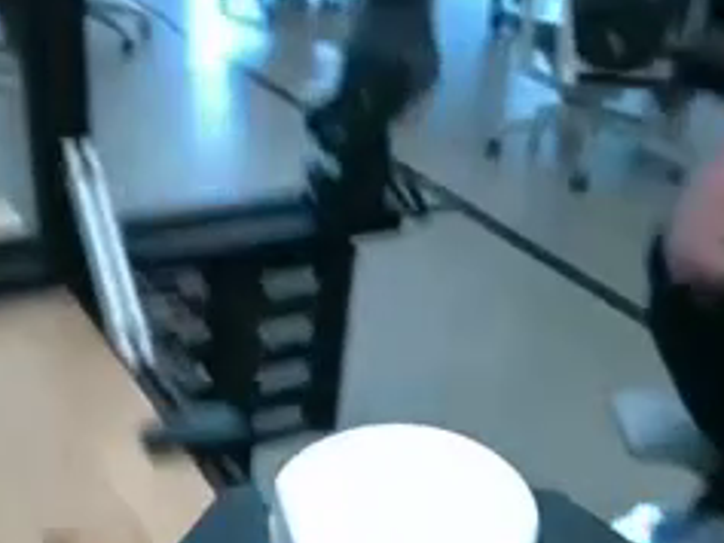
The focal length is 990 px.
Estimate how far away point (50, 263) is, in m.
0.680
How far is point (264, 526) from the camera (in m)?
0.095
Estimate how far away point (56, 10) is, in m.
0.603
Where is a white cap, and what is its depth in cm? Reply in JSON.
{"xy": [404, 507], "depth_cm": 9.5}
